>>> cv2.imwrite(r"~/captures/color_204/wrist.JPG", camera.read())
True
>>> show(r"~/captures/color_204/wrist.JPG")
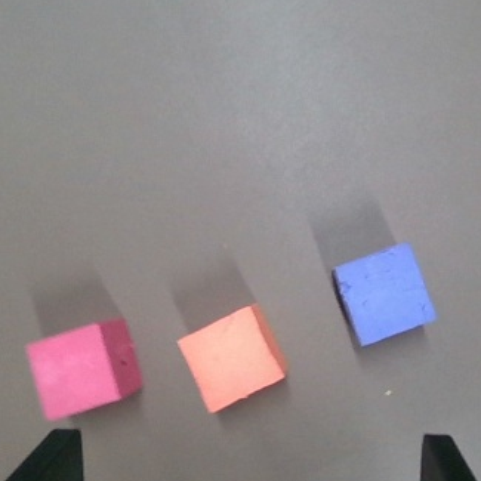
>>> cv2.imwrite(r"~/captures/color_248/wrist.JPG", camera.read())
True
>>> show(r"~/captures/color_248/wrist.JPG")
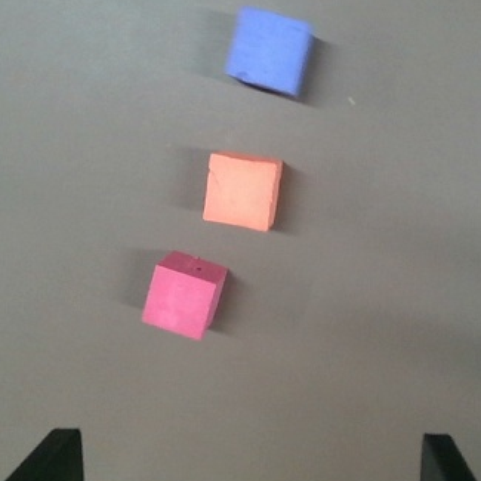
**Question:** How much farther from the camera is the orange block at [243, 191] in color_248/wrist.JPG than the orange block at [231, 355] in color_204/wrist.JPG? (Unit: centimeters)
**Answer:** 8.6 cm

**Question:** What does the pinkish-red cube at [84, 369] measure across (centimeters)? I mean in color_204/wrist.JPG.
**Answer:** 7.9 cm

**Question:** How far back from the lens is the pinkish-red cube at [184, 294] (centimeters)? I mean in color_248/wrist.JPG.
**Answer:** 53.7 cm

